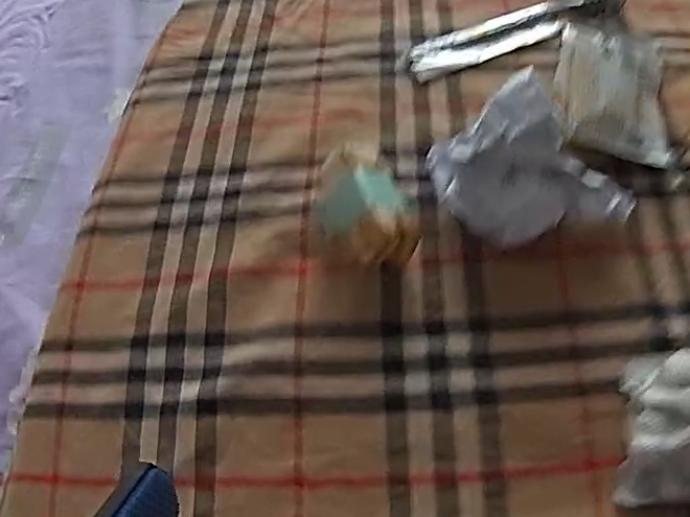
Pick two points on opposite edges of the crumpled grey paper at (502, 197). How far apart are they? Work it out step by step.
Real span ≈ 4.9 cm
Opposite edges: (465, 226), (565, 149)
Span in pixels = √((565 - 465)² + (226 - 149)²) = 126 px
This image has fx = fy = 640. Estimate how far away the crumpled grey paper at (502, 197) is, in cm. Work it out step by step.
Distance from the camera = focal length × real span / span in pixels = 640 × 4.9 / 126 = 24.9 cm
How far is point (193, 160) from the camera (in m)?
0.29
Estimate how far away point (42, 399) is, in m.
0.23
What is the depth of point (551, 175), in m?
0.25
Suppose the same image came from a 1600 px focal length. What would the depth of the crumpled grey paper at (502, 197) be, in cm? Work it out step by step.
Distance from the camera = focal length × real span / span in pixels = 1600 × 4.9 / 126 = 62.2 cm
